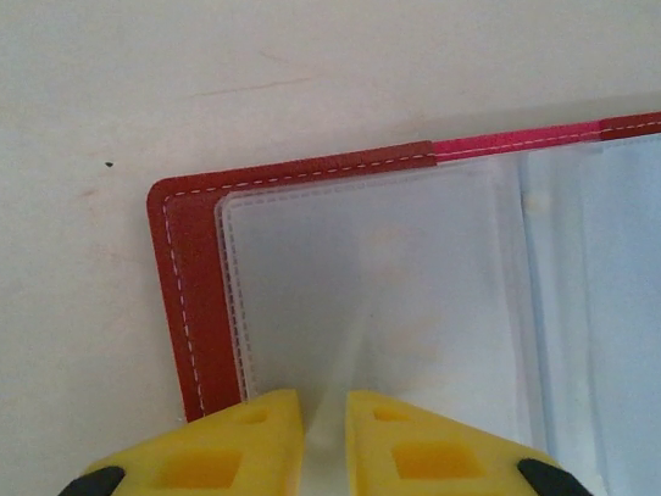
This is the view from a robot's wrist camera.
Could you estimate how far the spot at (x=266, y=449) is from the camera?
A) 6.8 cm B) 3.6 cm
A)
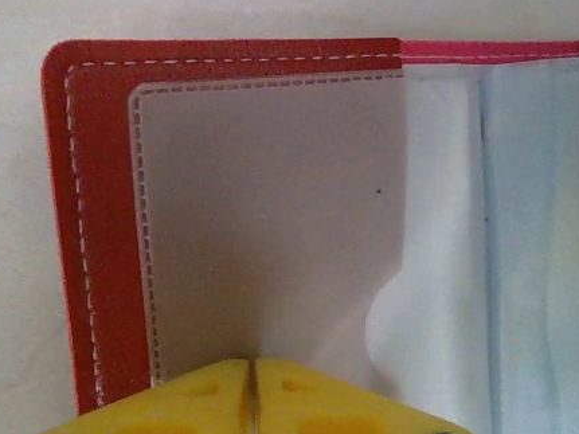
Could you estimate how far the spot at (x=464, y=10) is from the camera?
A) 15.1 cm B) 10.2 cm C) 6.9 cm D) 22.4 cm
B)
